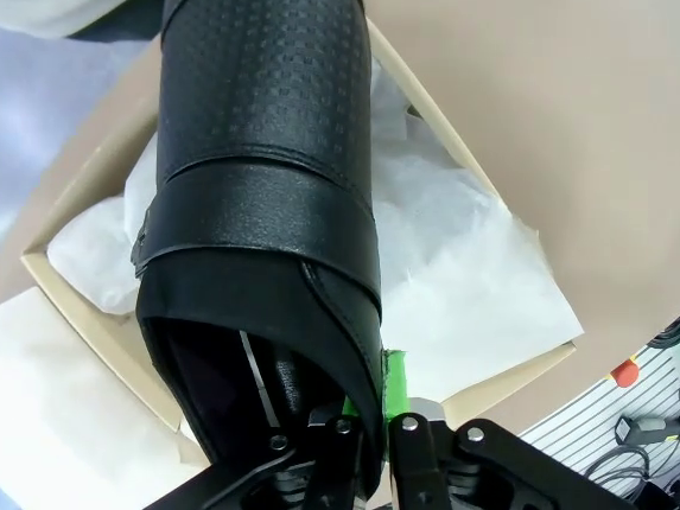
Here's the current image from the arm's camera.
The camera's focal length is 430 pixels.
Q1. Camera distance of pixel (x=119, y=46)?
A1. approx. 122.6 centimetres

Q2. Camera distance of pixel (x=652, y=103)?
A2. approx. 33.8 centimetres

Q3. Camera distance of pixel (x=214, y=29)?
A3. approx. 11.6 centimetres

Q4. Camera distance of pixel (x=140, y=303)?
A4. approx. 10.8 centimetres

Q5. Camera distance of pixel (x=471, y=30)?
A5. approx. 33.5 centimetres

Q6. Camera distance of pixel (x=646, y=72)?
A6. approx. 32.9 centimetres

